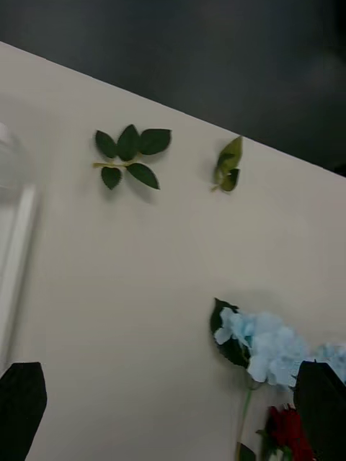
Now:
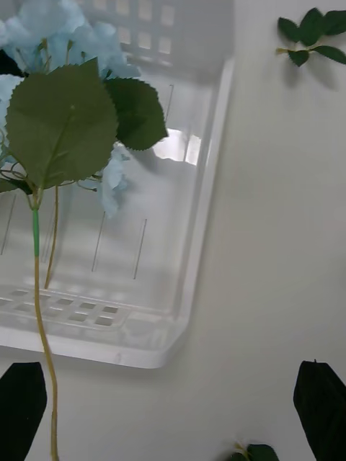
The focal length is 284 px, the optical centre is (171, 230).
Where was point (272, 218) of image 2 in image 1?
[87, 343]
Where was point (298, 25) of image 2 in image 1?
[115, 141]
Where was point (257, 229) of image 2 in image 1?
[70, 358]
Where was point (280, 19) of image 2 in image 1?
[98, 132]
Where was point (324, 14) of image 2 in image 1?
[140, 132]
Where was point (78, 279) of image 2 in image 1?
out of view
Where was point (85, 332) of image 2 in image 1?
out of view
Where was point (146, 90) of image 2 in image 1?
out of view
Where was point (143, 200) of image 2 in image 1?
out of view
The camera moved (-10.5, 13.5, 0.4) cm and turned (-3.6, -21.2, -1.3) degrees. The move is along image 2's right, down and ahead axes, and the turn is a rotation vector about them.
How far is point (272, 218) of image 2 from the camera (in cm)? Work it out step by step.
Same point in image 1: (87, 343)
Lens distortion: small
With the camera's turn undone = (87, 343) rotated by (3.6, 21.2, 1.3) degrees = (193, 318)
Disparity in y = 318 - 218 = 100 px
Pixels from centre = 318 - 230 = 88 px
Depth = (focal length * move down - pixels from centre * move ahead) / disparity = (284 * 13.5 - 88 * 0.4) / 100 = (3834 - 35.2) / 100 = 3798.8 / 100 = 38.0 cm
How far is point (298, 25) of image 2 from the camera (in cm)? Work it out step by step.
Same point in image 1: (115, 141)
Lens distortion: too large to triangulate
Depth ≈ 40.0 cm
